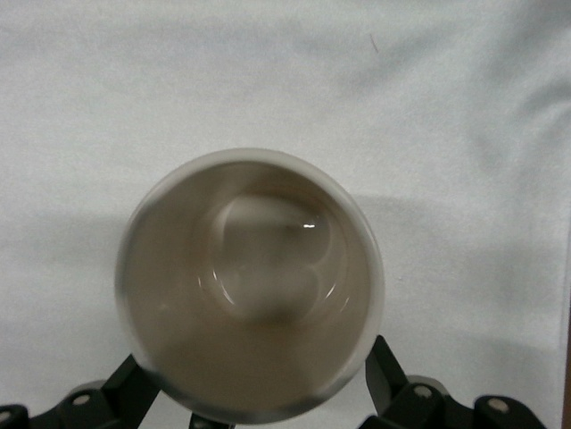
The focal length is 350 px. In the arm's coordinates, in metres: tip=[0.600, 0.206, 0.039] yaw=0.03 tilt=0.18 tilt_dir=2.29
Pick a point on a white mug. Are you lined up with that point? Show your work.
White mug: pixel (251, 286)
Going straight down, the gripper lands at: (264, 341)
Error right in the image ≈ -0.012 m
Error up in the image ≈ 0.021 m
Image right, in the arm's axes = (cos(yaw), sin(yaw)) = (cos(0.03), sin(0.03)) = (1.000, 0.030)
Image up, in the arm's axes = (-sin(yaw), cos(yaw)) = (-0.030, 1.000)
Move = error right × image right + error up × image up = -0.012 × (1.000, 0.030) + 0.021 × (-0.030, 1.000) = (-0.013, 0.021) m
Goal = tip + move = (0.600, 0.206) + (-0.013, 0.021) = (0.587, 0.227) m
Length of the move = √((-0.013)² + 0.021²) = 0.025 m
Lined up (within 0.02 m)? 0.025 ≥ 0.02, so no
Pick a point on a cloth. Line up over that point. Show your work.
Cloth: pixel (431, 105)
Going straight down, the gripper lands at: (264, 341)
Error right in the image ≈ 0.090 m
Error up in the image ≈ 0.121 m
Image right, in the arm's axes = (cos(yaw), sin(yaw)) = (cos(0.03), sin(0.03)) = (1.000, 0.030)
Image up, in the arm's axes = (-sin(yaw), cos(yaw)) = (-0.030, 1.000)
Move = error right × image right + error up × image up = 0.090 × (1.000, 0.030) + 0.121 × (-0.030, 1.000) = (0.086, 0.124) m
Goal = tip + move = (0.600, 0.206) + (0.086, 0.124) = (0.686, 0.330) m
Length of the move = √(0.086² + 0.124²) = 0.151 m
Lined up already (within 0.02 m)? 0.151 ≥ 0.02, so no
